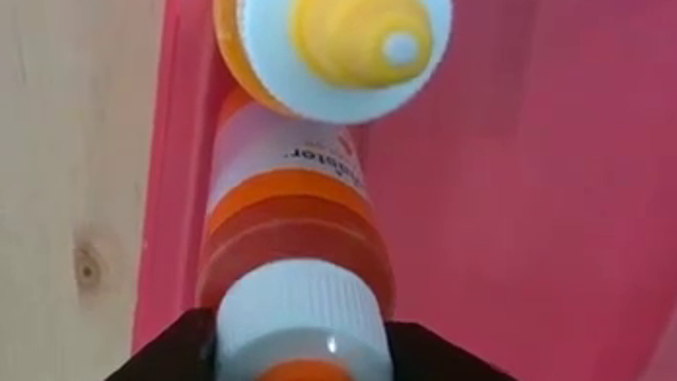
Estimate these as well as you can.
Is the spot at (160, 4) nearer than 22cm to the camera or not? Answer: Yes
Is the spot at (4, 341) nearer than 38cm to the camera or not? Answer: Yes
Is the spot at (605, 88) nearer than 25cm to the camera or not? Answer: Yes
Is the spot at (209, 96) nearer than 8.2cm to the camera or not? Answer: No
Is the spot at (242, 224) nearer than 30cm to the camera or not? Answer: Yes
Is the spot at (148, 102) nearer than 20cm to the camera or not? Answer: Yes
